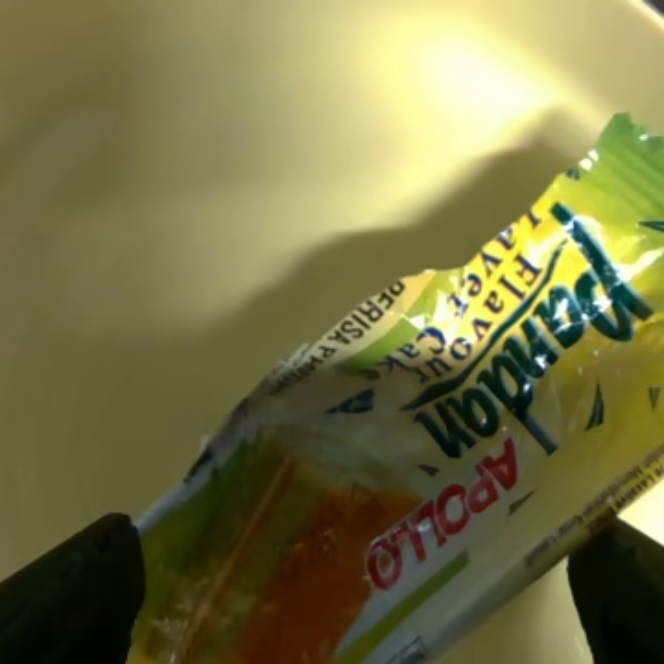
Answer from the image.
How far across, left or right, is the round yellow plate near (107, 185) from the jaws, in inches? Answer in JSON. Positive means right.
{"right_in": -1.9}
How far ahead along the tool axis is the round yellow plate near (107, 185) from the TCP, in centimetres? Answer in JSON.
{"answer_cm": 5.0}
